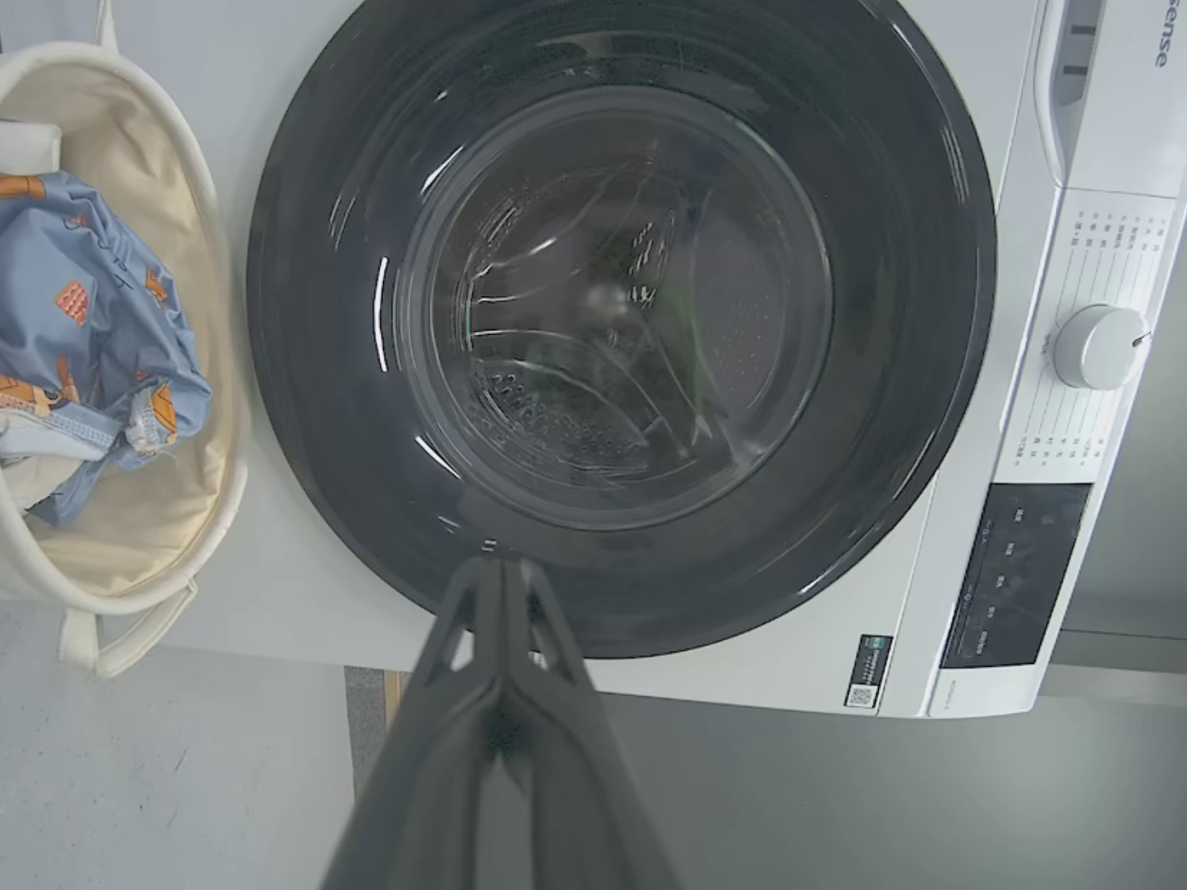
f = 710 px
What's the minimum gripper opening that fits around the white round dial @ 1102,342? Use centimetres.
5.0 centimetres.
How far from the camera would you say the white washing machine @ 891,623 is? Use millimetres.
521 millimetres.
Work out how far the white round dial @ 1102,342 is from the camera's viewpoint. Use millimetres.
422 millimetres.
